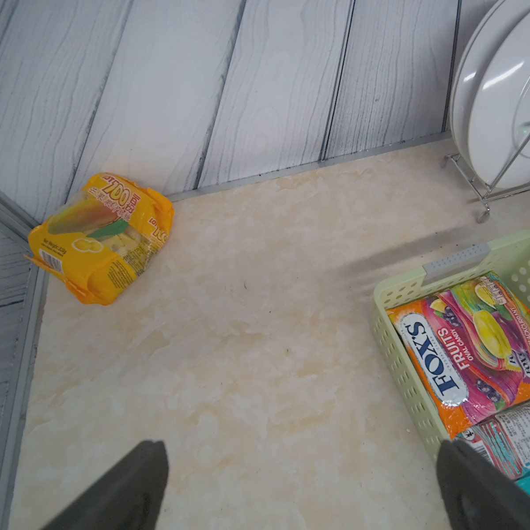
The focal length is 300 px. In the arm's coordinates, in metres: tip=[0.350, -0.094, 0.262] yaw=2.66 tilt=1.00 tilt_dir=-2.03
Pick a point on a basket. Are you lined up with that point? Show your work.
Basket: at (525, 251)
Where the gripper would land if lowered straight down: (302, 462)
Gap right in the image ≈ 0.262 m
Gap up in the image ≈ 0.198 m
Image right, in the arm's axes = (cos(yaw), sin(yaw)) = (cos(2.66), sin(2.66)) = (-0.886, 0.463)
Image up, in the arm's axes = (-sin(yaw), cos(yaw)) = (-0.463, -0.886)
Move = gap right × image right + gap up × image up = 0.262 × (-0.886, 0.463) + 0.198 × (-0.463, -0.886) = (-0.324, -0.054) m
Target = tip + move = (0.350, -0.094) + (-0.324, -0.054) = (0.026, -0.148) m
Length of the move = √((-0.324)² + (-0.054)²) = 0.328 m
Lined up (within 0.02 m)? 0.328 ≥ 0.02, so no
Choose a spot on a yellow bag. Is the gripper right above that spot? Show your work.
Yellow bag: at (95, 244)
Where the gripper would land if lowered straight down: (302, 462)
Gap right in the image ≈ -0.268 m
Gap up in the image ≈ 0.231 m
Image right, in the arm's axes = (cos(yaw), sin(yaw)) = (cos(2.66), sin(2.66)) = (-0.886, 0.463)
Image up, in the arm's axes = (-sin(yaw), cos(yaw)) = (-0.463, -0.886)
Move = gap right × image right + gap up × image up = -0.268 × (-0.886, 0.463) + 0.231 × (-0.463, -0.886) = (0.130, -0.329) m
Target = tip + move = (0.350, -0.094) + (0.130, -0.329) = (0.480, -0.423) m
Length of the move = √(0.130² + (-0.329)²) = 0.354 m
Lined up (within 0.02 m)? 0.354 ≥ 0.02, so no
